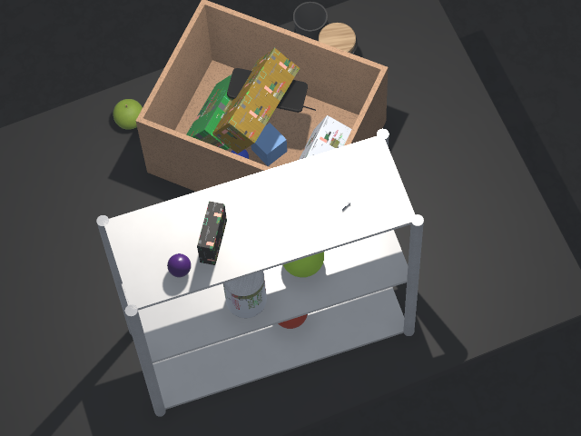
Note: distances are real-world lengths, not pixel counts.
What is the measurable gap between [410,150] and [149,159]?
0.532 m

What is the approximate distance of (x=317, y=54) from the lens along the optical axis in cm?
356.8

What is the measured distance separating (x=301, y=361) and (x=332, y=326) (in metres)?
0.093

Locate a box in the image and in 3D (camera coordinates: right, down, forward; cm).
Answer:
(256, 101), at (-6.6, -22.5, 348.8)

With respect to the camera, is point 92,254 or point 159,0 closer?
point 92,254

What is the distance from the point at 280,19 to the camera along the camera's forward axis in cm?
465.0

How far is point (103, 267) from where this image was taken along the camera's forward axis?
3587 mm

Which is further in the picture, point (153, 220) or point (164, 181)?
point (164, 181)

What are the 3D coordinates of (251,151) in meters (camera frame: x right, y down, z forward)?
(-0.081, -0.136, 3.686)

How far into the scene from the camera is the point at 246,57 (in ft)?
12.159

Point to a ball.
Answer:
(179, 265)

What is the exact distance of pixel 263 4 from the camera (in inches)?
183.93

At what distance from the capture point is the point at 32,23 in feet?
15.316

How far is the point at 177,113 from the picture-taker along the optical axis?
368.7 centimetres

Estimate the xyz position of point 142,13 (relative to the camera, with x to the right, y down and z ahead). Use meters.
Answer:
(-0.384, -0.529, 4.671)

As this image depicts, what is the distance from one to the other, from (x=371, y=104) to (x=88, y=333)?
2.327ft

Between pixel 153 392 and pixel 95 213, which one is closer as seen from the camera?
pixel 153 392

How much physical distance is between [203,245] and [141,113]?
1.916 ft

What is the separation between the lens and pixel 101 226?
3.070 metres
